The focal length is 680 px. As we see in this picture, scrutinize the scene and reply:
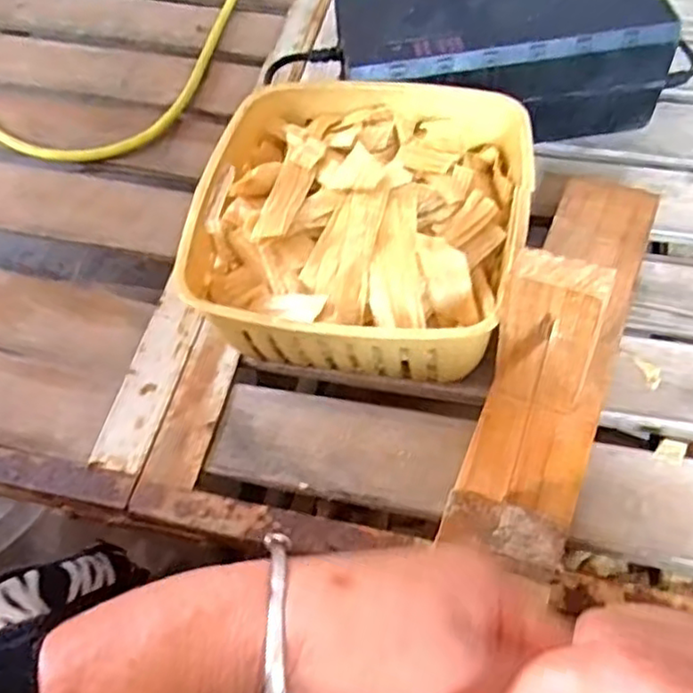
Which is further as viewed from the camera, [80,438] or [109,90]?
[109,90]

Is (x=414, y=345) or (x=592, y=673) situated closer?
(x=592, y=673)

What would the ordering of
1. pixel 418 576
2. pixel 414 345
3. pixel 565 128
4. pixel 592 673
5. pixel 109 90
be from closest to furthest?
pixel 592 673, pixel 418 576, pixel 414 345, pixel 565 128, pixel 109 90

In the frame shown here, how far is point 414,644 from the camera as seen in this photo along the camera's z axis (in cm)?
19.6

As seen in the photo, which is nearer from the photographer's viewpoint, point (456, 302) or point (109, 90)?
point (456, 302)

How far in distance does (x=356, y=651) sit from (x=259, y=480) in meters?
0.200

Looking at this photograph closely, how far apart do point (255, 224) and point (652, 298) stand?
0.812 feet

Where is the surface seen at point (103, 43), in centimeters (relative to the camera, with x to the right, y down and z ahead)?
(-21.6, -27.0, 60.4)

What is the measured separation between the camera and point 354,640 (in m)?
0.197

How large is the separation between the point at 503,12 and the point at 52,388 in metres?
0.379

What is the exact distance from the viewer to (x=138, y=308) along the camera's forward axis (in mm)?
455

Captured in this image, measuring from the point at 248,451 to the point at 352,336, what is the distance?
0.334 ft

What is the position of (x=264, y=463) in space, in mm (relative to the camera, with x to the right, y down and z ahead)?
(-47, 68, 392)

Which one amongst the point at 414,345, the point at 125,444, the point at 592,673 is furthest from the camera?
the point at 125,444

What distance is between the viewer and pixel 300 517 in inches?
14.66

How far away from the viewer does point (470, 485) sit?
348mm

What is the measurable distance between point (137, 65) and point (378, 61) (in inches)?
9.74

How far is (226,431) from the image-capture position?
405mm

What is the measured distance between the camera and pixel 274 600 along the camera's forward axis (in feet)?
0.686

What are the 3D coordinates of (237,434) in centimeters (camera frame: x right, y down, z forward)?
(-6.5, 5.2, 40.4)

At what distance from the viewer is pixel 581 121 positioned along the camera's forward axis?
18.80 inches

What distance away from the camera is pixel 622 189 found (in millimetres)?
439

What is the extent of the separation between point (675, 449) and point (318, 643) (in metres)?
0.255
